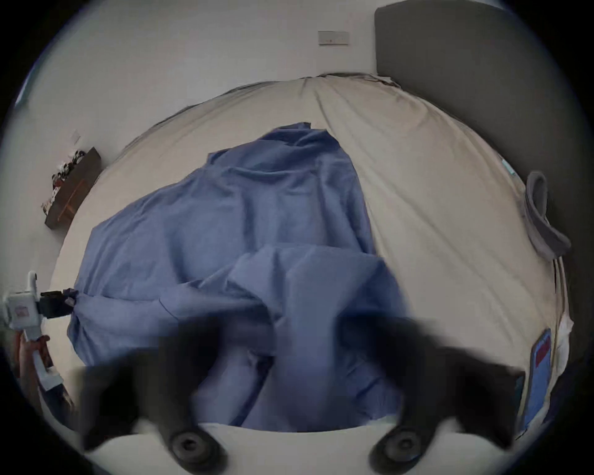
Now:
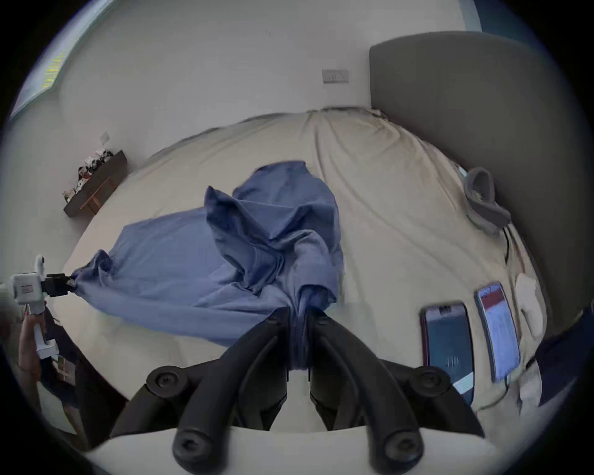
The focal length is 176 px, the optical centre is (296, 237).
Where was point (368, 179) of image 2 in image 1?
[411, 165]
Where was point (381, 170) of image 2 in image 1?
[422, 152]
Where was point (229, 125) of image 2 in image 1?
[209, 100]
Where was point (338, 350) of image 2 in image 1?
on the gripper
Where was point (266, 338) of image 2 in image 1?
on the gripper
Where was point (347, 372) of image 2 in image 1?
on the gripper
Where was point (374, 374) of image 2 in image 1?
on the gripper
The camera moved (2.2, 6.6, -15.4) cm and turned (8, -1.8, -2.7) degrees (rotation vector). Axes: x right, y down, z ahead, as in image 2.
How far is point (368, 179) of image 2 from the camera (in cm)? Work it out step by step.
Match in image 1: (411, 165)
Lens distortion: too large to triangulate
Estimated depth ≈ 38.9 cm
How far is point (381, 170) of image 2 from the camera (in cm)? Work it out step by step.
Match in image 1: (422, 152)
Lens distortion: too large to triangulate
Estimated depth ≈ 41.1 cm
